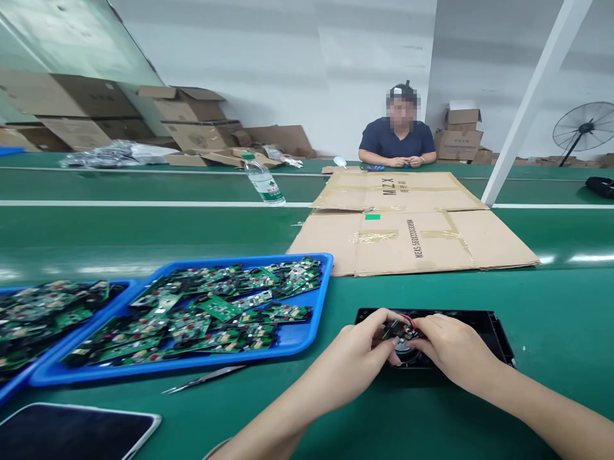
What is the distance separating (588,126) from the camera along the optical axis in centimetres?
109.2

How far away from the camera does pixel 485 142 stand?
7.052 feet

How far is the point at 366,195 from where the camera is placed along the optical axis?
81.7cm

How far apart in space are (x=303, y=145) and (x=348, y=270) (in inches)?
122.65

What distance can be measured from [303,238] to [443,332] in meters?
0.492

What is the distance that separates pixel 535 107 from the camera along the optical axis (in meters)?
0.332

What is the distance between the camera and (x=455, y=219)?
1.809ft

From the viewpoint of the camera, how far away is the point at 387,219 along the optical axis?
639 millimetres

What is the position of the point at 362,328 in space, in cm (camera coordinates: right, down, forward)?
(5.1, 13.5, 21.1)

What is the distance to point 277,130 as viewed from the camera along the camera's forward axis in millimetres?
3150

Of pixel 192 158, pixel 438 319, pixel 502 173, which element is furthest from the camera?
pixel 192 158

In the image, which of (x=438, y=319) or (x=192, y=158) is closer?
(x=438, y=319)

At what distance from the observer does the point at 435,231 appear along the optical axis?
51.8cm

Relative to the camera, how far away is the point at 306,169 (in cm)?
131.2

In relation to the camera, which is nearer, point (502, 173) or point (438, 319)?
point (438, 319)

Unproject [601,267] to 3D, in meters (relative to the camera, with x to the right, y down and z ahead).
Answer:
(0.707, 0.136, 0.248)

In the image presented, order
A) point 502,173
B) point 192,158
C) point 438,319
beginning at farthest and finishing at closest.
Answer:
point 192,158, point 502,173, point 438,319

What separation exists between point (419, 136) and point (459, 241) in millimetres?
1226

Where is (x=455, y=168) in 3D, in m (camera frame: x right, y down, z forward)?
(1.022, -0.636, 1.245)

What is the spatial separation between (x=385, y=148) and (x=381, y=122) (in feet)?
0.645

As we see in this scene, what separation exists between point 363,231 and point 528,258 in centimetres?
47.2

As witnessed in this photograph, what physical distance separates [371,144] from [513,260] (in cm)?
127.5
